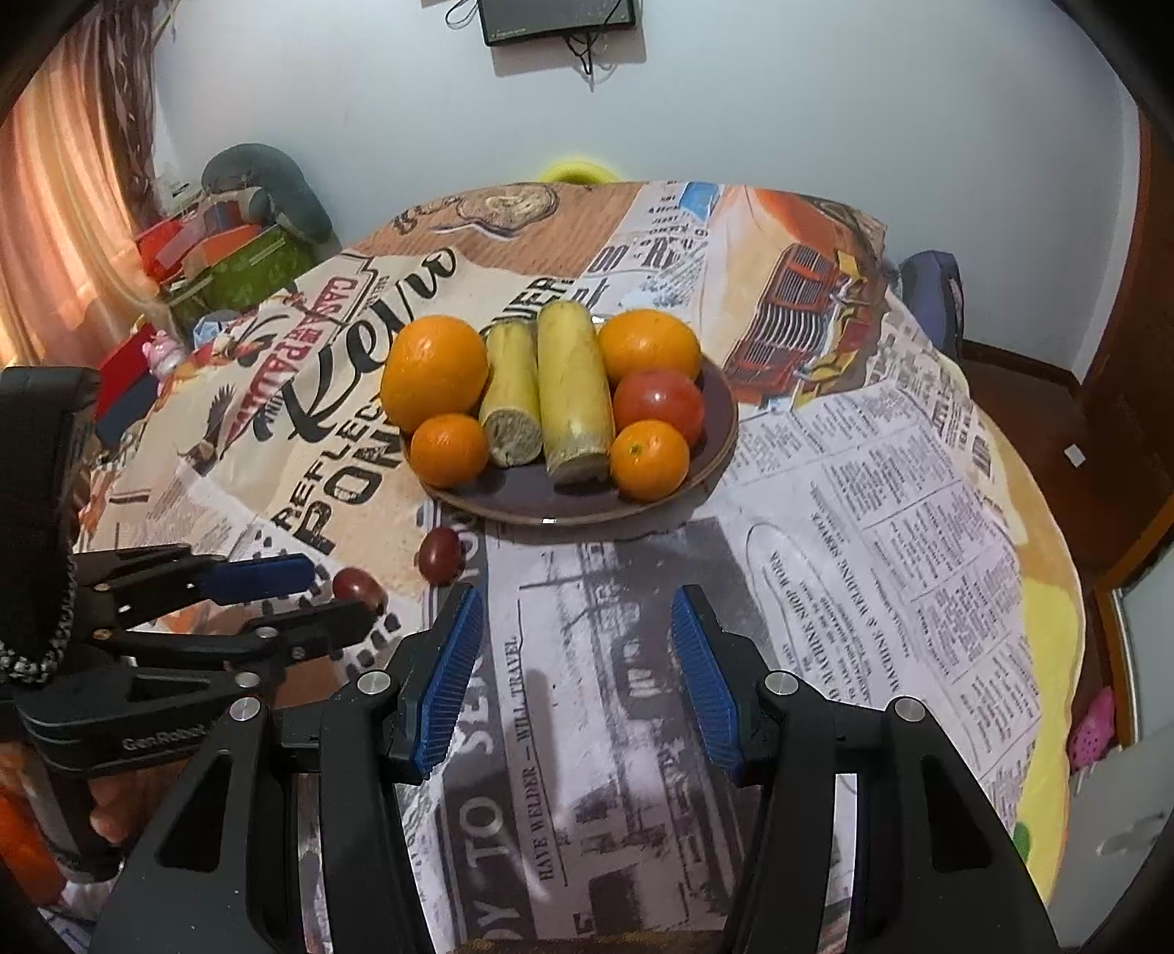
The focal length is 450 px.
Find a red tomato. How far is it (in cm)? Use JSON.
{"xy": [646, 395], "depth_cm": 20.9}
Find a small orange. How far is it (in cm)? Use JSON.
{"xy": [650, 452], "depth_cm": 18.1}
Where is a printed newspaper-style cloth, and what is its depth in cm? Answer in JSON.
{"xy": [874, 534], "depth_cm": 18.8}
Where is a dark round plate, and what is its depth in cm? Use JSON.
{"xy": [519, 494], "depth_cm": 21.8}
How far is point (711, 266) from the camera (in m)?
0.363
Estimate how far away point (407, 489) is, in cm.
23.9
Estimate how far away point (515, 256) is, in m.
0.435
